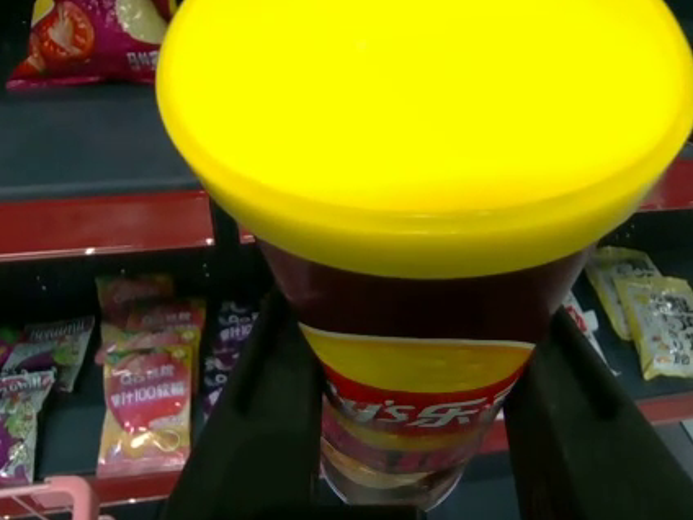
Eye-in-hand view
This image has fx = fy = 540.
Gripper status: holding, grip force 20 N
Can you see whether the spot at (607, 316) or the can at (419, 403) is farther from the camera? The spot at (607, 316).
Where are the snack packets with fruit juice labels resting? On the dark shelf behind the container.
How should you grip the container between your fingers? Gently but firmly, without crushing its sides.
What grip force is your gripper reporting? 20 N
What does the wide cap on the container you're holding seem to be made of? It seems to be made of smooth, glossy plastic.
